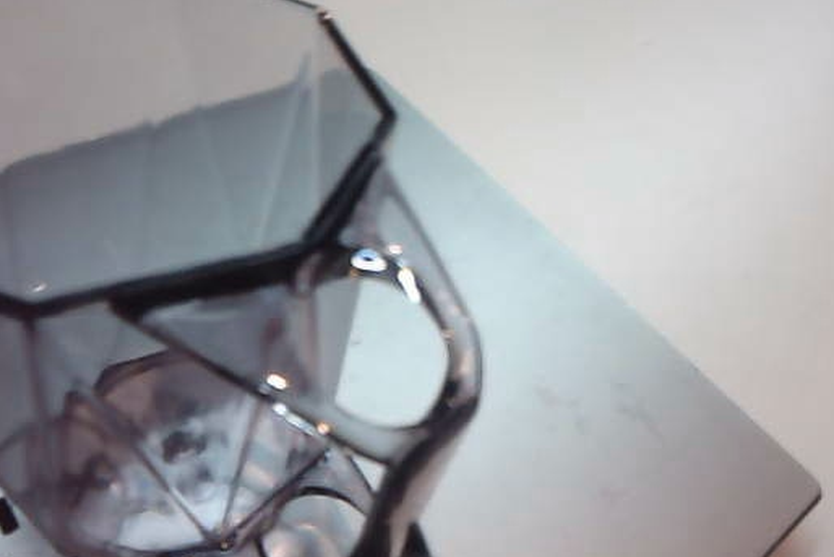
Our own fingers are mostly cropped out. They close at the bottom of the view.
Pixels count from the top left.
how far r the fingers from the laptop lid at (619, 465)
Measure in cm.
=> 11.7
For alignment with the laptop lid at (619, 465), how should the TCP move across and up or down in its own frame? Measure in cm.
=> right: 4.9, down: 6.7
